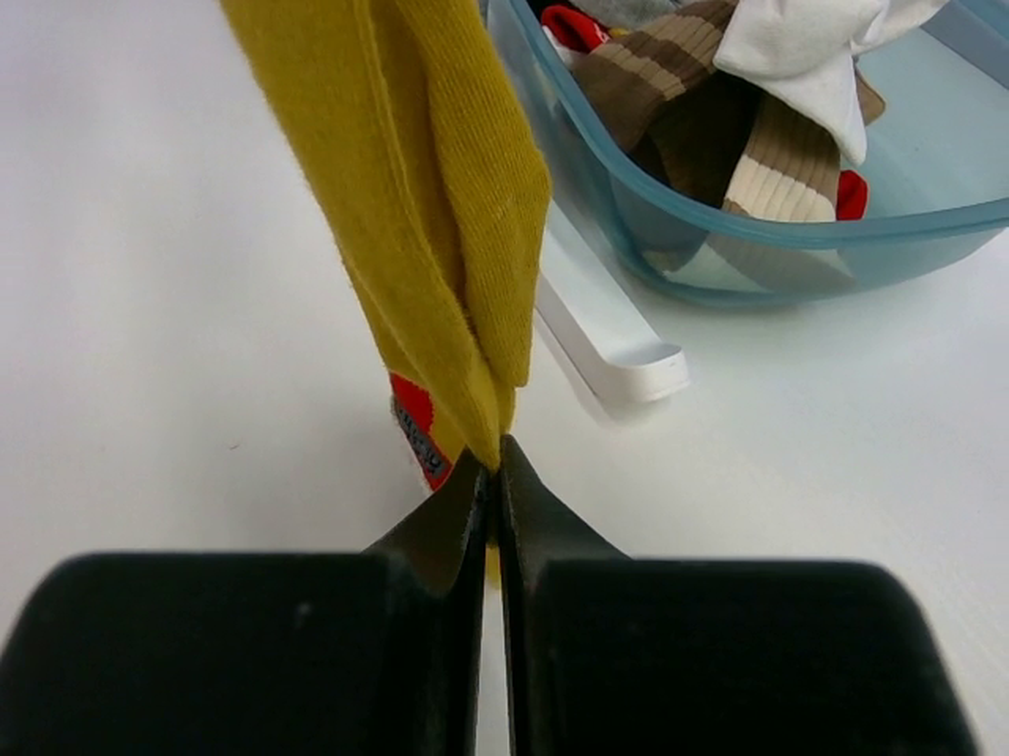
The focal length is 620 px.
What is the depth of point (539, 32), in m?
0.268
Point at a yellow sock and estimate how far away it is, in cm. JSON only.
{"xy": [390, 95], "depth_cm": 8.0}
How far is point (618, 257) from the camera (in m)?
0.287
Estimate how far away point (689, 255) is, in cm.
24.8
